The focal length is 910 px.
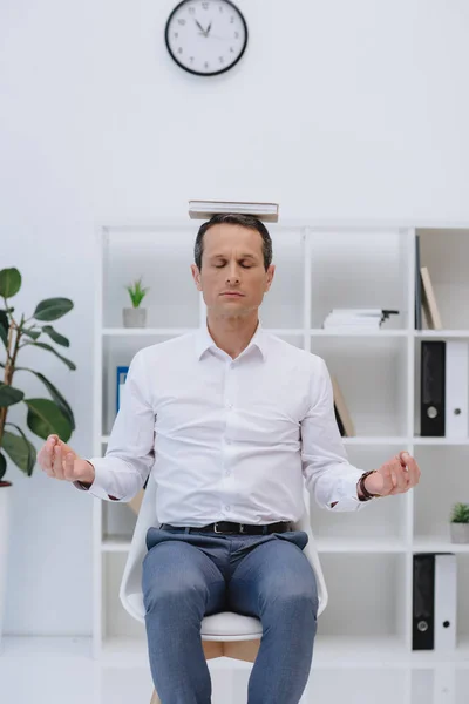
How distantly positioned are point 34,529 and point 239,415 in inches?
68.4

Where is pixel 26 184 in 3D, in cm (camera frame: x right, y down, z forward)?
(-84, -68, 368)

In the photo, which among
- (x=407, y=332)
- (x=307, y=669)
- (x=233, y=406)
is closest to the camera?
(x=307, y=669)

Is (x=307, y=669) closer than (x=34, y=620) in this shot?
Yes

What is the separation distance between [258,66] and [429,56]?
0.69 metres

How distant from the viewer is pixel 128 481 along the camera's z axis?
221 cm

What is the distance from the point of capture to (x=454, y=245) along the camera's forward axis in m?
3.65

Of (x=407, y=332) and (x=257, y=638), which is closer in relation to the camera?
(x=257, y=638)

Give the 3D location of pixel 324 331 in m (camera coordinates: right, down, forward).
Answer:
(0.33, -0.08, 3.37)

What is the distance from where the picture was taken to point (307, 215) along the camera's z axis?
3.63 metres

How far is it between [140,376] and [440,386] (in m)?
1.50

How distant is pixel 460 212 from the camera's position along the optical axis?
12.0 feet

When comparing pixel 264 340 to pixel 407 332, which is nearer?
pixel 264 340

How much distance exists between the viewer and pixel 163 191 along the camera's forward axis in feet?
12.0

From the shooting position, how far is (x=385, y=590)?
143 inches

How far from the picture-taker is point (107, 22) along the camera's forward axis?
144 inches

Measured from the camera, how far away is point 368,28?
367 centimetres

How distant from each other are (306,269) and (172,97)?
0.93 m

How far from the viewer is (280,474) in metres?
2.23

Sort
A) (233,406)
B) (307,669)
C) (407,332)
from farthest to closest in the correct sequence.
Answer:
(407,332)
(233,406)
(307,669)

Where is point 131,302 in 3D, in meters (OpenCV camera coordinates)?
(-0.41, -0.20, 3.62)

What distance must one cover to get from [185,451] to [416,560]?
149 centimetres

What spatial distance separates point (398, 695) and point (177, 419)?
134 centimetres
